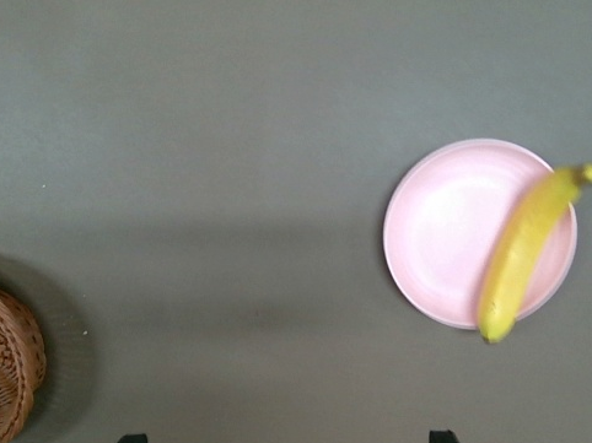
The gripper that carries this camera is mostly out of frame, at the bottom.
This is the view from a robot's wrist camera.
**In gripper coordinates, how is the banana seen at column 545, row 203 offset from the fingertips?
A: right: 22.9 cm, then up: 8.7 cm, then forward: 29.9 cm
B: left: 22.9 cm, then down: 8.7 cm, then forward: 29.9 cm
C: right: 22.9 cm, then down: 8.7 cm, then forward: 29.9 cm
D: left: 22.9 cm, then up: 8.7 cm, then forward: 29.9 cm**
A: right: 22.9 cm, then up: 8.7 cm, then forward: 29.9 cm

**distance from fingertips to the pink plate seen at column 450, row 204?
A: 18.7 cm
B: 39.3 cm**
B: 39.3 cm

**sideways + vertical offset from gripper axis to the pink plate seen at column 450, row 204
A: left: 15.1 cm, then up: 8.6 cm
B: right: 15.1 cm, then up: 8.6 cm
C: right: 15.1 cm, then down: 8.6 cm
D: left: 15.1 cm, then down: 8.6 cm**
B: right: 15.1 cm, then up: 8.6 cm

